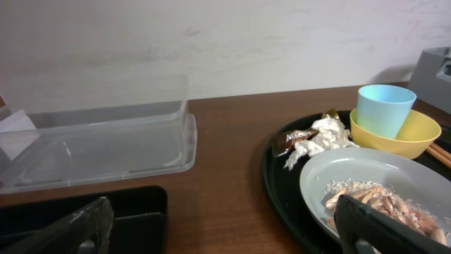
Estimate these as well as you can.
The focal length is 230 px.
Prompt: Give the depth of the black tray at (280, 179) relative to the camera.
Response: It's 13.3 in away.

Prompt: how far left-right is the black tray at (280, 179) relative to the hand
Response: Something like 3.2 in to the right.

